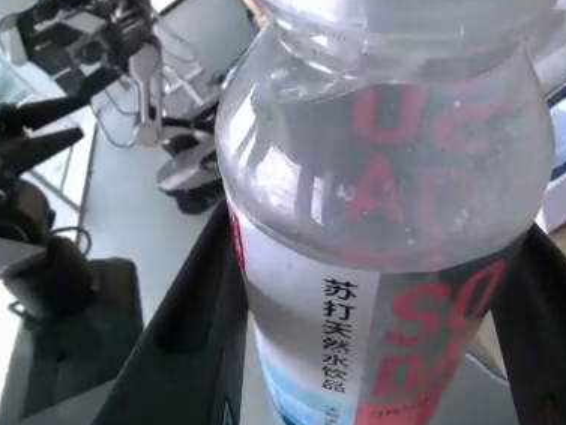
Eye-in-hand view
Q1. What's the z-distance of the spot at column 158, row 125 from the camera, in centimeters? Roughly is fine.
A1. 205 centimeters

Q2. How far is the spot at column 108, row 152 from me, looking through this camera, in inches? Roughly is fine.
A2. 127 inches

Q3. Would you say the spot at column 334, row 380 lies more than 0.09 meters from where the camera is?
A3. yes

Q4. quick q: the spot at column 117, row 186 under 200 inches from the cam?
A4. yes

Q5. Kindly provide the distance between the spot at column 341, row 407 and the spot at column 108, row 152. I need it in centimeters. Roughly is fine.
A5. 334 centimeters

